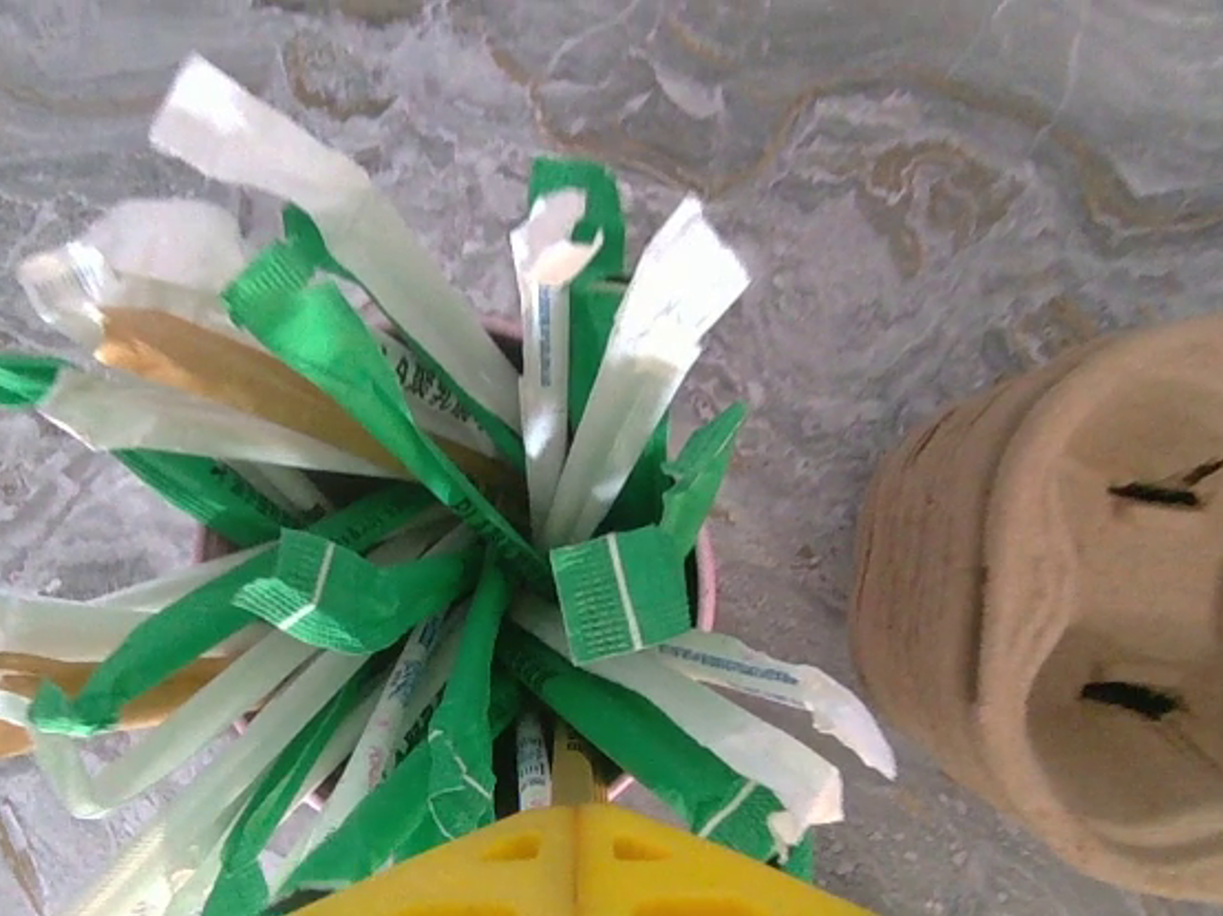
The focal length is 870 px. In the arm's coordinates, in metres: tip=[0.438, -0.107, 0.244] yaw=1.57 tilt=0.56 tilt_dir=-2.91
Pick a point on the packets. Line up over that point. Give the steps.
Packets: at (349, 592)
Going straight down, the gripper lands at: (598, 802)
Error right in the image ≈ -0.030 m
Error up in the image ≈ 0.028 m
Image right, in the arm's axes = (cos(yaw), sin(yaw)) = (cos(1.57), sin(1.57)) = (0.001, 1.000)
Image up, in the arm's axes = (-sin(yaw), cos(yaw)) = (-1.000, 0.001)
Move = error right × image right + error up × image up = -0.030 × (0.001, 1.000) + 0.028 × (-1.000, 0.001) = (-0.028, -0.030) m
New position = tip + move = (0.438, -0.107) + (-0.028, -0.030) = (0.410, -0.137) m
Length of the move = √((-0.028)² + (-0.030)²) = 0.041 m
Lined up already (within 0.02 m)? 0.041 ≥ 0.02, so no
